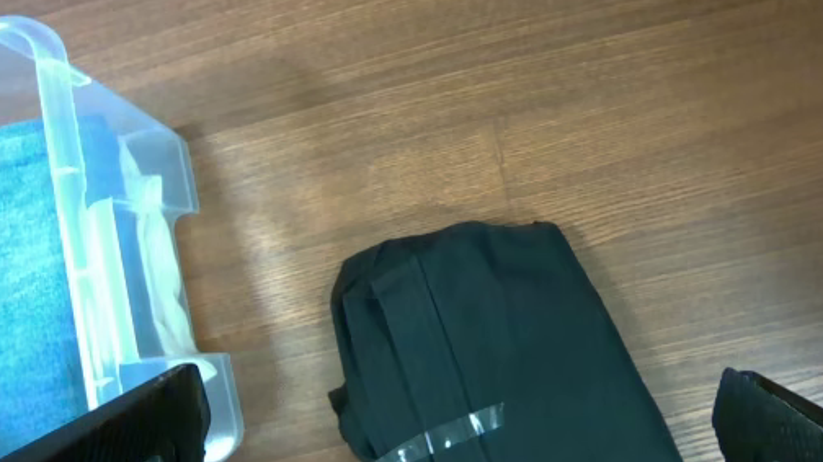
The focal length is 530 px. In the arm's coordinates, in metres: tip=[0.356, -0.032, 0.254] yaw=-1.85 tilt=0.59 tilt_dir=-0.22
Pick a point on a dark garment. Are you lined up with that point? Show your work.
Dark garment: at (472, 322)
Spot straight below the gripper: (488, 317)
Gap right in the picture ≈ -0.009 m
Gap up in the picture ≈ -0.002 m
Picture right, in the arm's axes = (cos(yaw), sin(yaw)) = (cos(-1.85), sin(-1.85)) = (-0.276, -0.961)
Picture up, in the arm's axes = (-sin(yaw), cos(yaw)) = (0.961, -0.276)
Move = gap right · picture right + gap up · picture up = -0.009 · (-0.276, -0.961) + (-0.002) · (0.961, -0.276) = (0.001, 0.009) m
New position = tip + move = (0.356, -0.032) + (0.001, 0.009) = (0.357, -0.023) m
Length of the move = √(0.001² + 0.009²) = 0.009 m
Lined up (within 0.02 m)? 0.009 < 0.02, so yes
